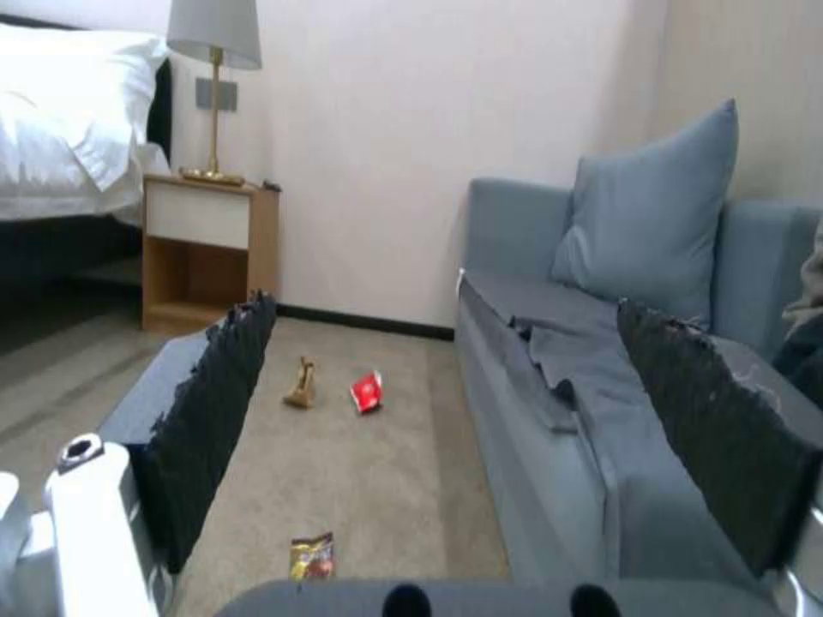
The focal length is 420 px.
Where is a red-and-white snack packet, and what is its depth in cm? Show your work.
Location: (367, 392)
Edges: (352, 398), (381, 388)
Size in the image = √((381 - 352)² + (398 - 388)²) = 31 px
True size ≈ 9.7 cm
Depth = focal length · true size / size in the image = 420 · 9.7 / 31 = 131.4 cm
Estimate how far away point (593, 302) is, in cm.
124.4
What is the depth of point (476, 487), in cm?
100.2
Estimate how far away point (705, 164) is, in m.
1.160
